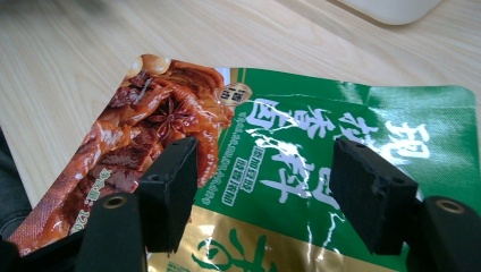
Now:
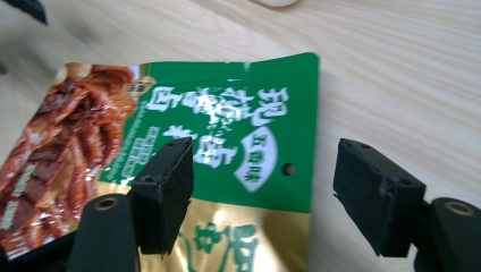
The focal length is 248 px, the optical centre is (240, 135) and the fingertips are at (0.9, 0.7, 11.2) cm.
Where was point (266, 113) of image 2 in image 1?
[399, 152]
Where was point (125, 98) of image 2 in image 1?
[218, 105]
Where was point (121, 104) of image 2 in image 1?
[214, 112]
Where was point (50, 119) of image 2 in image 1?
[124, 117]
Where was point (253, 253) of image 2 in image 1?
out of view
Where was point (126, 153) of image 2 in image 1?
[224, 174]
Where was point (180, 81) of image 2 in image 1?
[283, 95]
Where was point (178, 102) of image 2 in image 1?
[286, 121]
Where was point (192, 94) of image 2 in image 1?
[303, 114]
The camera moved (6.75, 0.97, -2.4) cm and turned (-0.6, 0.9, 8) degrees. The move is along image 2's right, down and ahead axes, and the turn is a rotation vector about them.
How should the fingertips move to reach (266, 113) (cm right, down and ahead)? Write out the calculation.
In image 1: (399, 152)
Lens distortion: small
Corrected for the turn = (399, 152) rotated by (0.6, -0.9, -8) degrees = (394, 127)
Disparity in x = 394 - 266 = 128 px
Pixels from centre = 394 - 240 = 154 px
Depth = (focal length * move right - pixels from centre * move ahead) / disparity = (248 * 6.75 - 154 * (-2.4)) / 128 = (1674 - (-369.6)) / 128 = 2043.6 / 128 = 16.0 cm
Right of the camera = (x - centre x) * depth / focal length = (266 - 240) * 16.0 / 248 = 1.7 cm
Down from the camera = (y - centre y) * depth / focal length = (113 - 135) * 16.0 / 248 = -1.4 cm
From the fingertips = (right, down, depth) - fingertips = (1.7, -1.4, 16.0) - (0.9, 0.7, 11.2) = (0.8, -2.1, 4.8) cm
Between the fingers? no
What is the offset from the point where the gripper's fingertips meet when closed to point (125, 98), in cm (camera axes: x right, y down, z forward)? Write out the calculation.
In image 1: (218, 105)
Lens distortion: small
Corrected for the turn = (218, 105) rotated by (0.6, -0.9, -8) degrees = (210, 106)
Disparity in x = 210 - 125 = 85 px
Pixels from centre = 210 - 240 = -30 px
Depth = (focal length * move right - pixels from centre * move ahead) / disparity = (248 * 6.75 - (-30) * (-2.4)) / 85 = (1674 - 72) / 85 = 1602 / 85 = 18.8 cm
Right of the camera = (x - centre x) * depth / focal length = (125 - 240) * 18.8 / 248 = -8.7 cm
Down from the camera = (y - centre y) * depth / focal length = (98 - 135) * 18.8 / 248 = -2.8 cm
From the fingertips = (right, down, depth) - fingertips = (-8.7, -2.8, 18.8) - (0.9, 0.7, 11.2) = (-9.6, -3.5, 7.6) cm
Between the fingers? no
